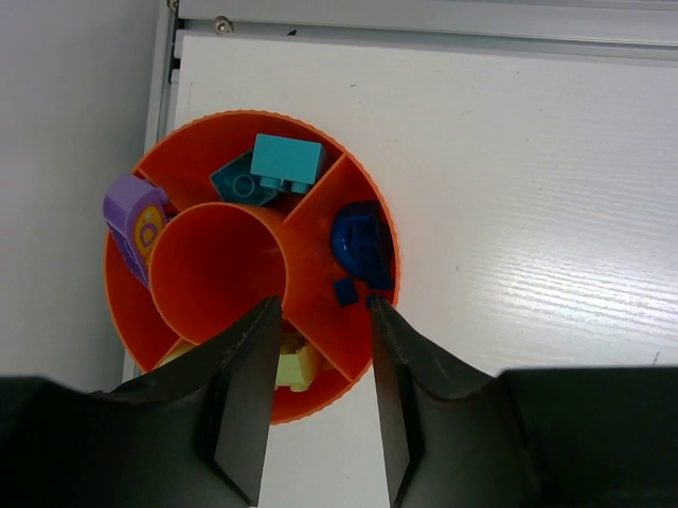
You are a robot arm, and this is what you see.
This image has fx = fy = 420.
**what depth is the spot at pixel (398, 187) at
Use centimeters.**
27.2 cm

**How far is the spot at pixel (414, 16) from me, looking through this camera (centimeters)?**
27.4 cm

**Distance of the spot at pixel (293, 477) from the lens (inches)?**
11.6 in

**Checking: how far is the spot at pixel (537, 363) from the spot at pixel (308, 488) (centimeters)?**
18.0 cm

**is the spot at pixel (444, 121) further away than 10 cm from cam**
yes

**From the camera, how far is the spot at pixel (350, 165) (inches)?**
7.5 in

